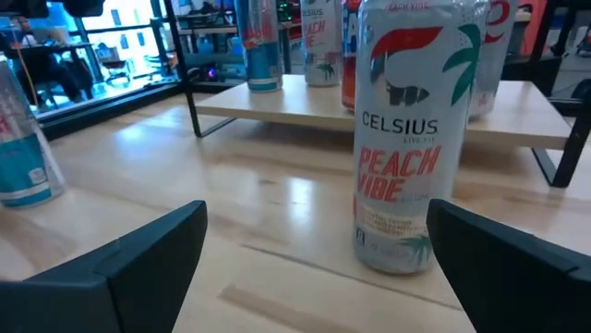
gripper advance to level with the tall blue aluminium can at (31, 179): 158 mm
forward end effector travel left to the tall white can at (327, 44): 337 mm
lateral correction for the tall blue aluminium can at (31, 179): left
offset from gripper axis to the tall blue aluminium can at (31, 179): 256 mm left and 50 mm down
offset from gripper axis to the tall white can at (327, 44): 30 mm right and 70 mm up
